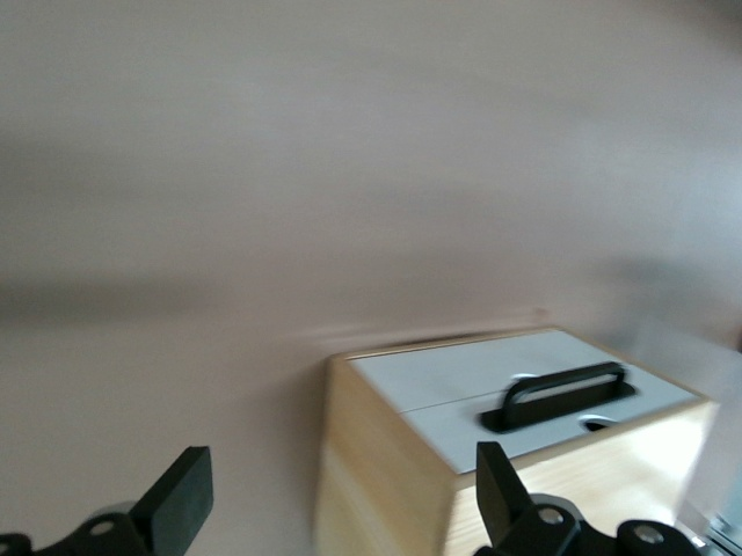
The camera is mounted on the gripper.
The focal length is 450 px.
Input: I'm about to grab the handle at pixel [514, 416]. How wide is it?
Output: ~3.8 cm
